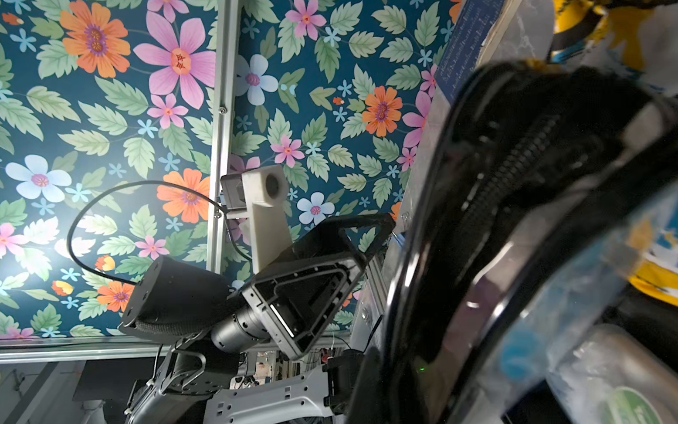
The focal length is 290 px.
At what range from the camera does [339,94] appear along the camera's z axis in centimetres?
62.2

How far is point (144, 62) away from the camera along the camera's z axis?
0.561 metres

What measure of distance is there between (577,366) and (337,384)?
39.9cm

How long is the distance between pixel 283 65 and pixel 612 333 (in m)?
0.609

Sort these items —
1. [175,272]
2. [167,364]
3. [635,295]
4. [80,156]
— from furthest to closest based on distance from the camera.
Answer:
[80,156] → [167,364] → [175,272] → [635,295]

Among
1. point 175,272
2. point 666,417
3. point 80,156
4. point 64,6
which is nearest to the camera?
point 666,417

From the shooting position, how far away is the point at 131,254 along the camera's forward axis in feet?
2.432

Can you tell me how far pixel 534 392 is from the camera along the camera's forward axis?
0.218 meters

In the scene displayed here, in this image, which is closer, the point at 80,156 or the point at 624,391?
the point at 624,391

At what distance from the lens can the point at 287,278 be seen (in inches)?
9.11

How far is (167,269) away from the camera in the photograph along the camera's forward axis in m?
0.288

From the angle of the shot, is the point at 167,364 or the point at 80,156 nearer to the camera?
the point at 167,364

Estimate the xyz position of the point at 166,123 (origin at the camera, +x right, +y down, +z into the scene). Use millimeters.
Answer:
(-326, -163, 616)

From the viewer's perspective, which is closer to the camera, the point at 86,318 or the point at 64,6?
the point at 64,6

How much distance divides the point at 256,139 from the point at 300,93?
0.432ft

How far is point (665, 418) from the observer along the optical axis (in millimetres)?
141

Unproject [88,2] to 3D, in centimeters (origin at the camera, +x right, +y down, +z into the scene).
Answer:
(-38.9, -31.2, 51.2)

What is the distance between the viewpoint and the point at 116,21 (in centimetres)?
52.8

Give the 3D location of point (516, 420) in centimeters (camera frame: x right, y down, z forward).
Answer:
(13.0, 14.2, 20.5)

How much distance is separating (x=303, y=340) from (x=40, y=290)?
790 millimetres

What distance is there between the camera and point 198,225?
28.80 inches

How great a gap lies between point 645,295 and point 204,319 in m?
0.350

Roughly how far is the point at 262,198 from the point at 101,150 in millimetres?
538
